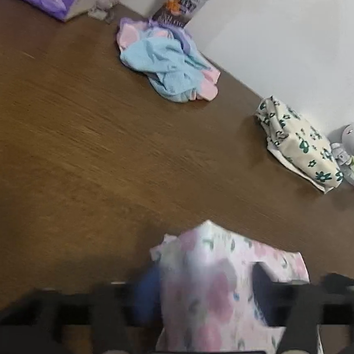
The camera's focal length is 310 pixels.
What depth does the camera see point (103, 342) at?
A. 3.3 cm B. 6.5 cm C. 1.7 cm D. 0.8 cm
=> B
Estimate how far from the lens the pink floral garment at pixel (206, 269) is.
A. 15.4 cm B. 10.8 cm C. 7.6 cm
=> A
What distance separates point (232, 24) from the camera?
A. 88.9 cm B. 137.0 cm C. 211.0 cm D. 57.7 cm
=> D
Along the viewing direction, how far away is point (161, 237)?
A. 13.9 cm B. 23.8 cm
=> B
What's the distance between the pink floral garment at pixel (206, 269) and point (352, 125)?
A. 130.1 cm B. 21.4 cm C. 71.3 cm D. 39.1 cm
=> C
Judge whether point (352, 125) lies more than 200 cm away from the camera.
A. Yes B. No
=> B
